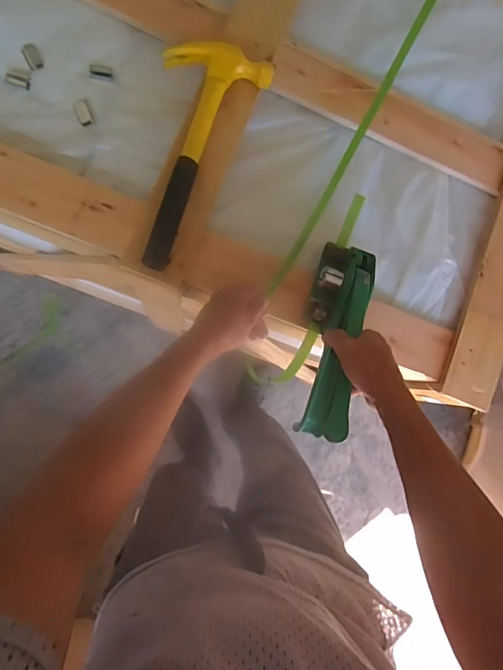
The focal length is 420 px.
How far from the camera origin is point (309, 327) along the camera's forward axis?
0.58 metres

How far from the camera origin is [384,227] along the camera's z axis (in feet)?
2.10

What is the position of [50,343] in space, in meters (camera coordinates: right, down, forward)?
(-0.632, 0.027, 1.331)

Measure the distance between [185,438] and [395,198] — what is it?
0.98 m

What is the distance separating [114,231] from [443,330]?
1.617 ft

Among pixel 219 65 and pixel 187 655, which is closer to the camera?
pixel 187 655

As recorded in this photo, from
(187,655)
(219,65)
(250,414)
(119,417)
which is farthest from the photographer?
(250,414)

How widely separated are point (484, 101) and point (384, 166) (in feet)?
0.72

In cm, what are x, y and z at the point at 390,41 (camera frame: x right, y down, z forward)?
(22.0, -46.4, 67.0)

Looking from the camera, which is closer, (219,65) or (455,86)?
(219,65)

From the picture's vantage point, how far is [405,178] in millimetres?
654

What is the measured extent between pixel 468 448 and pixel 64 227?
1509mm

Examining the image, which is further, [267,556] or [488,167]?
[488,167]

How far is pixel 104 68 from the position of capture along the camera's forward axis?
23.78 inches

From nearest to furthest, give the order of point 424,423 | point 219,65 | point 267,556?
point 424,423
point 267,556
point 219,65

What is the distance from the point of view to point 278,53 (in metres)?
0.62

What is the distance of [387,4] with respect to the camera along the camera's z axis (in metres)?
0.69

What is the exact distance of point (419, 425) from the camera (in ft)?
1.43

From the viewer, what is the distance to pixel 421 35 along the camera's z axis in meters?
0.67

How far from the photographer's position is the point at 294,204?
24.59 inches

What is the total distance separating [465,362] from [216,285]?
380 mm

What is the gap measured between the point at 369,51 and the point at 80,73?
1.434ft

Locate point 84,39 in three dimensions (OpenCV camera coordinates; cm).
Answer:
(-23.6, -41.7, 59.8)
